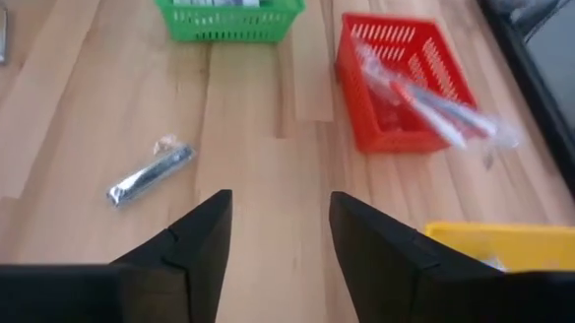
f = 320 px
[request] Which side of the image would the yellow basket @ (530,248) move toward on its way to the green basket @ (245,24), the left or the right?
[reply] left
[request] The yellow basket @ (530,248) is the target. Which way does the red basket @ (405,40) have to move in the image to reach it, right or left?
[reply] right
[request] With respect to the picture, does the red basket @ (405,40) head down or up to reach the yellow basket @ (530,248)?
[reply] down
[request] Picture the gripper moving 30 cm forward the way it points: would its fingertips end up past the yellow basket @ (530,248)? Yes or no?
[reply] Yes.
